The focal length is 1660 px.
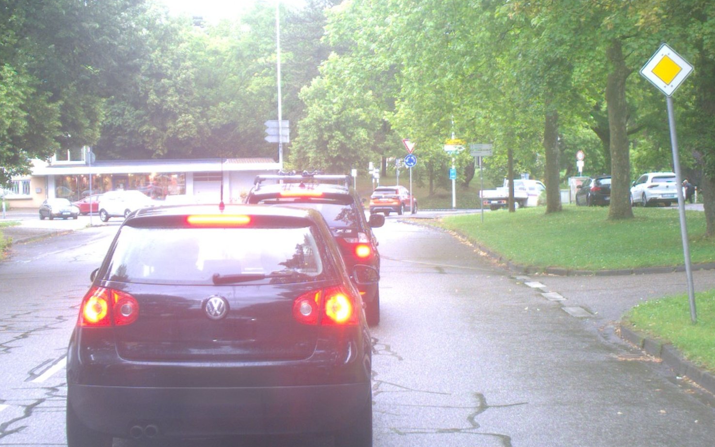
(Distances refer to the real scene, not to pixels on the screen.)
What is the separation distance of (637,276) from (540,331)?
10.8 metres

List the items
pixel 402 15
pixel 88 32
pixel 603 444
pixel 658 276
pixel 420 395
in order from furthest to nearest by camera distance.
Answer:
pixel 402 15 → pixel 88 32 → pixel 658 276 → pixel 420 395 → pixel 603 444

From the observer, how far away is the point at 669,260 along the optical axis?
29274mm

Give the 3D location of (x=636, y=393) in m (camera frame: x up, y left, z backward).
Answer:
(-1.37, -2.26, -13.40)

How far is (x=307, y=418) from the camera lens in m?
8.78

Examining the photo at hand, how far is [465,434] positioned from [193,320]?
9.43ft

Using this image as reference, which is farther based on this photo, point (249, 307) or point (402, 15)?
point (402, 15)

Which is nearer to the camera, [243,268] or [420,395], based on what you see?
[243,268]

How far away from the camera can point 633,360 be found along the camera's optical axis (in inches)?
627

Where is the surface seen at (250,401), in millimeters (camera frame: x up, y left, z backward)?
(-930, 563, -8730)

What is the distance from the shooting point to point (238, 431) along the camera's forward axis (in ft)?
28.7

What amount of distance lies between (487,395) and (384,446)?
287 centimetres

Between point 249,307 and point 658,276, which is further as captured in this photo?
point 658,276

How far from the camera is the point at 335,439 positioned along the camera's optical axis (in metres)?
8.90

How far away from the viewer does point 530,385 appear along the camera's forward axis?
45.4ft

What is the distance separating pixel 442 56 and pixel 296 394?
1523 inches

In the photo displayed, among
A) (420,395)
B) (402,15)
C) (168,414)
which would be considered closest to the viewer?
(168,414)

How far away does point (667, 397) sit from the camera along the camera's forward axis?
13.0 meters

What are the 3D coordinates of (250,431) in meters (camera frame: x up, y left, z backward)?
(-1.09, 0.56, -8.73)

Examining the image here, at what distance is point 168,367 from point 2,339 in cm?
942

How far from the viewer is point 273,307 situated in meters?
8.87

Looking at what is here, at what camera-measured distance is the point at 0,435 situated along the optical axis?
35.2 feet

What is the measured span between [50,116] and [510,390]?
54630mm
